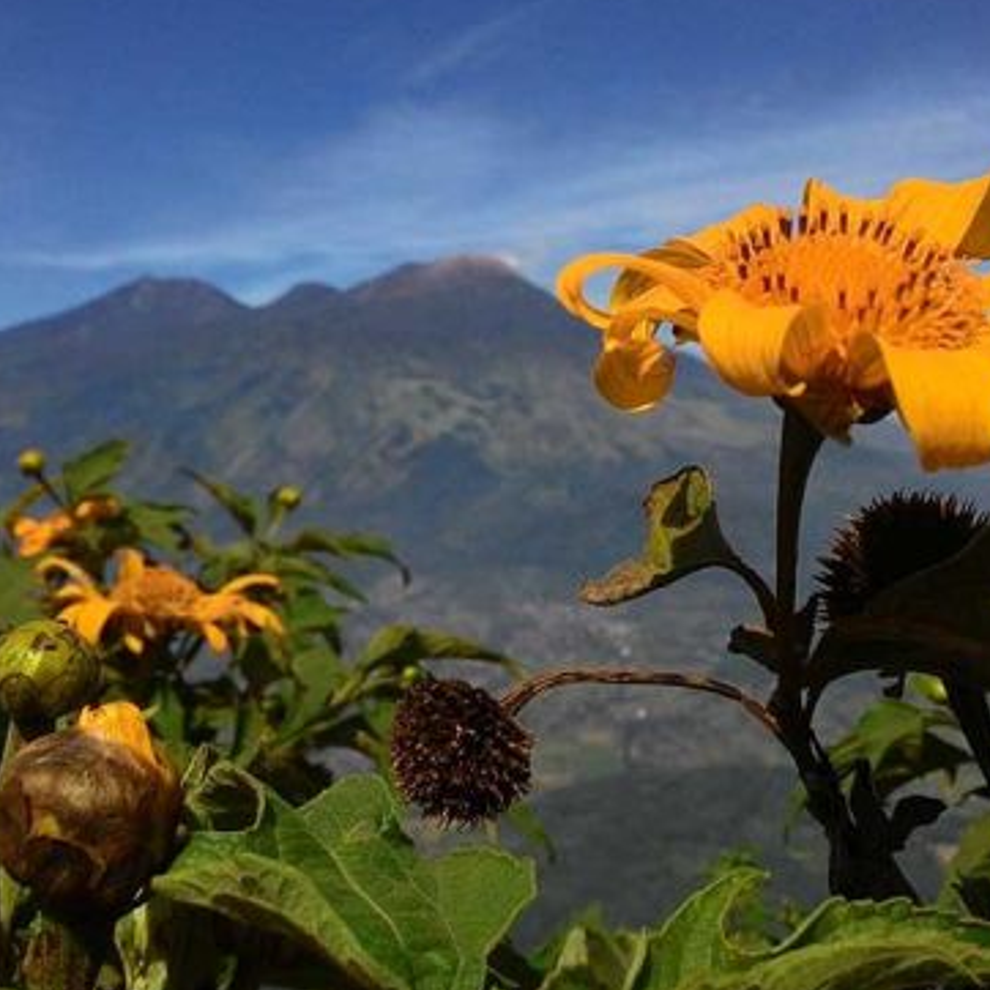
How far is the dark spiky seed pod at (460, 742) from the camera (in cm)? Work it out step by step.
Edge pixels: (460, 679), (460, 826)
Physical span ≈ 2.6 cm
Span in the image = 826 - 679 = 147 px
Focal length ≈ 1530 px
Distance from the camera = focal length * physical span / span in the image = 1530 * 2.6 / 147 = 27.1 cm
